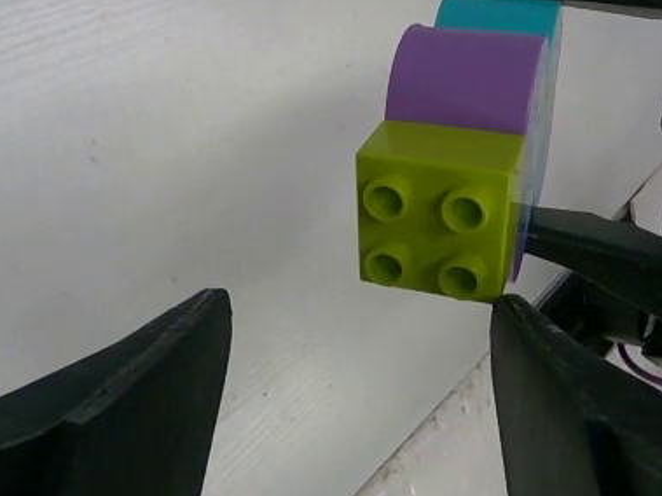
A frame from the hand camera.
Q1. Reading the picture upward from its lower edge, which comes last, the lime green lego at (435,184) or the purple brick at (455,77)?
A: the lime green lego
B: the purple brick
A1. B

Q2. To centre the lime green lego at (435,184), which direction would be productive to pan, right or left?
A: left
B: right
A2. B

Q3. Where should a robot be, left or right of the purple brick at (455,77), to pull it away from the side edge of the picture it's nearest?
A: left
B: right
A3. A

